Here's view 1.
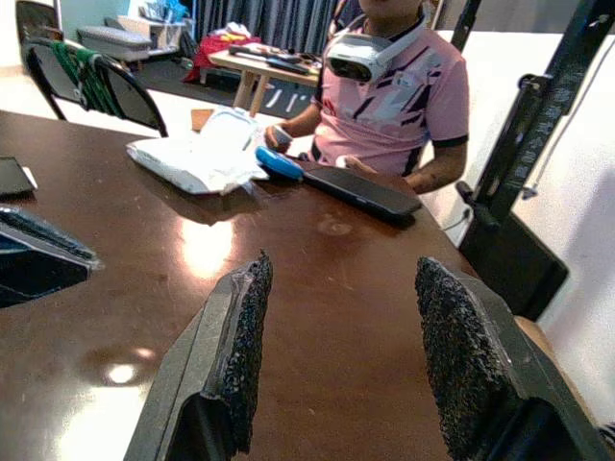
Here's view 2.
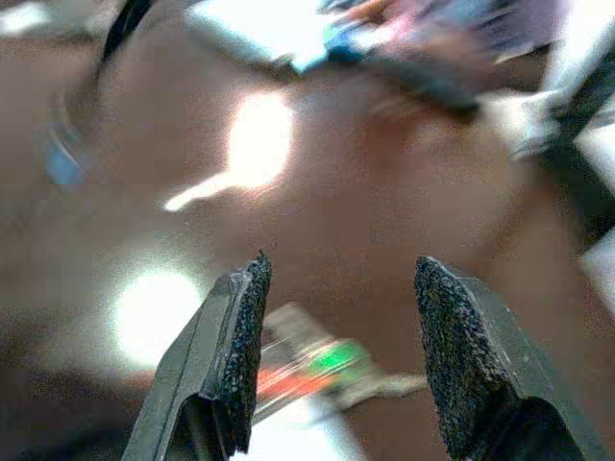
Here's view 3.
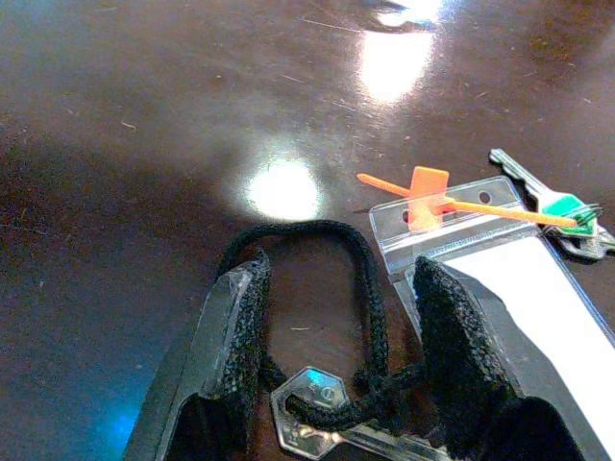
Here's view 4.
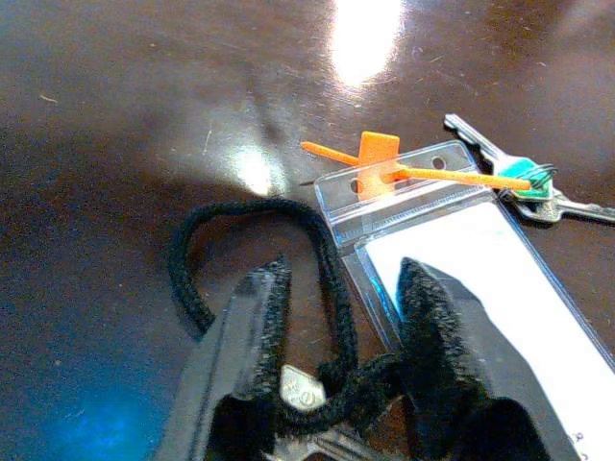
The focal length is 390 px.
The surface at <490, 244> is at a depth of 12.4 cm.
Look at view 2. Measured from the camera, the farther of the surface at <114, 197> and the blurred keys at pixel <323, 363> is the surface at <114, 197>.
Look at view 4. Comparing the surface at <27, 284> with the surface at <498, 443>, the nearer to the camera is the surface at <498, 443>.
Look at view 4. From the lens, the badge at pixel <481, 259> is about 12.1 cm away.
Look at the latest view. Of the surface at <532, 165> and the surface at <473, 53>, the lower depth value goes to the surface at <532, 165>.
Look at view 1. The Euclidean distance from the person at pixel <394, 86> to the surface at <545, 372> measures 86.4 cm.
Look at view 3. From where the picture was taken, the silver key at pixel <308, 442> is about 9.4 cm away.
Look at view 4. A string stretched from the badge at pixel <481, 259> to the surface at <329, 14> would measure 13.2 cm.
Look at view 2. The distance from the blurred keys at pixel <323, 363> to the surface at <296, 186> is 13.4 cm.
